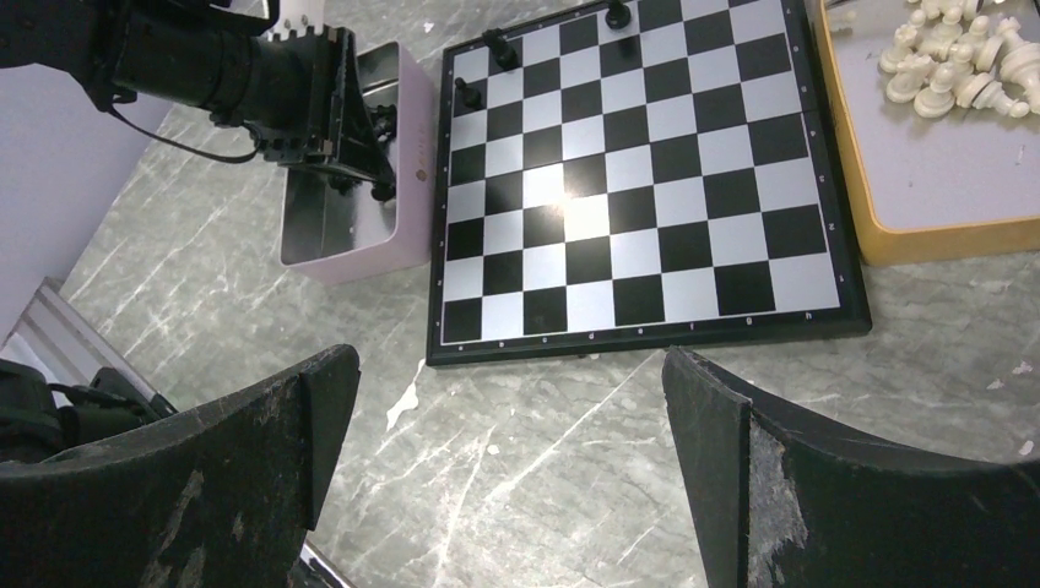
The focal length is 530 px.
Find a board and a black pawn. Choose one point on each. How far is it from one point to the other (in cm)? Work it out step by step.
Board: pixel (644, 227), depth: about 35.1 cm
Black pawn: pixel (471, 94), depth: about 43.7 cm
Offset across the image: about 17.2 cm
Depth offset = 43.7 - 35.1 = 8.6 cm
Distance = sqrt(offset across the image^2 + depth offset^2) = sqrt(17.2^2 + 8.6^2) = 19.2 cm
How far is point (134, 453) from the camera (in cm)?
7.2
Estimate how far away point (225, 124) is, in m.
0.347
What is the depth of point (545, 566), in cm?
33.0
